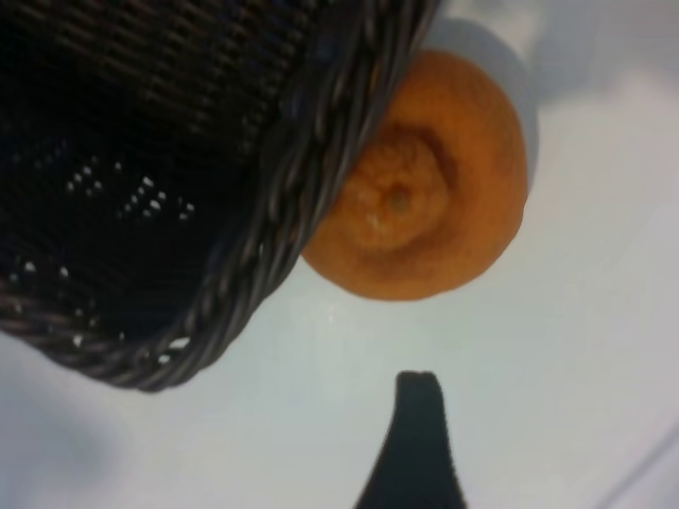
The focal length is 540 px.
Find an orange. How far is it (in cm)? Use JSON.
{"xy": [424, 180], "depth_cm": 18.5}
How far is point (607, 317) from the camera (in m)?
0.24
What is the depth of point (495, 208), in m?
0.20
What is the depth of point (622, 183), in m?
0.22
